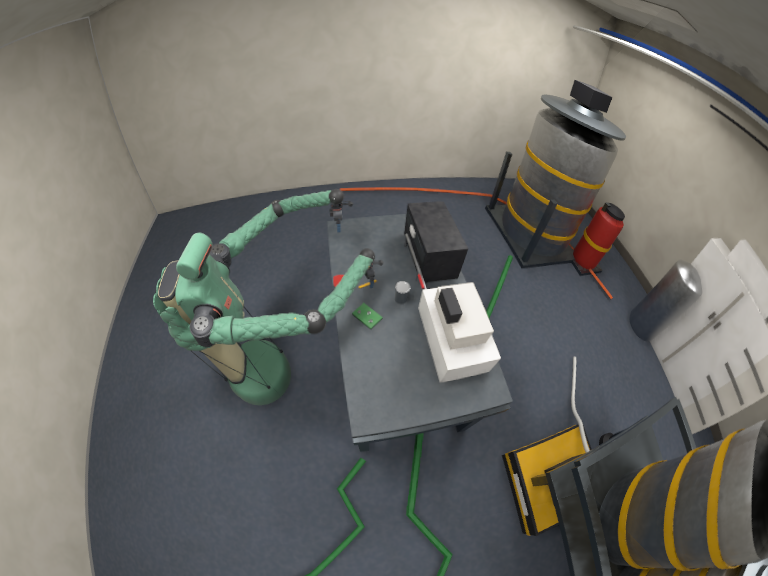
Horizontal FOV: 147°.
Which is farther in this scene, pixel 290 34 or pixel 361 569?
pixel 290 34

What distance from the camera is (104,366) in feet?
6.988

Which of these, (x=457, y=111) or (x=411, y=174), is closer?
(x=457, y=111)

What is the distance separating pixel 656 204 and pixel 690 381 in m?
2.288

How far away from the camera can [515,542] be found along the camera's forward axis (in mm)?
1520

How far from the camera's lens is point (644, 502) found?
0.881 m

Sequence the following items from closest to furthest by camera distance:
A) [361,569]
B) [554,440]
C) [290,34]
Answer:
[361,569]
[554,440]
[290,34]

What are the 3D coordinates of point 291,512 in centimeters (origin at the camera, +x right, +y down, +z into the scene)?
(-66.4, 161.1, 166.0)

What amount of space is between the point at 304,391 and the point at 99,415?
226.2 centimetres

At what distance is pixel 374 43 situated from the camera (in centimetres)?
256.3

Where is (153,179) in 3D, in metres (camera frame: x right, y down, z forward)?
(-3.258, -1.533, 3.166)

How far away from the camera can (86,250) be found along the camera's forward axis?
208.6cm

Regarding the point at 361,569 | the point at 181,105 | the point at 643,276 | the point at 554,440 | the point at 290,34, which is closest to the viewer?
the point at 361,569

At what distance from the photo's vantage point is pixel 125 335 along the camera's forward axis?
7.822 ft

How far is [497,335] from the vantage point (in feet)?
8.689

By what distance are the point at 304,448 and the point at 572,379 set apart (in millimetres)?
2422

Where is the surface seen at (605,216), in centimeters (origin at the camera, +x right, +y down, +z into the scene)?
(249.2, -80.4, 266.8)

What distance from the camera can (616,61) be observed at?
251.3 cm

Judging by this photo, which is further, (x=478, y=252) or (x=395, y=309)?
(x=478, y=252)

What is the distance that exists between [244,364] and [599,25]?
5943 millimetres

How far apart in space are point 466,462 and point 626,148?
449.7 cm

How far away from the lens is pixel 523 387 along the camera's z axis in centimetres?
233.0

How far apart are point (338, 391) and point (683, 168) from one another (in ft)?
15.211
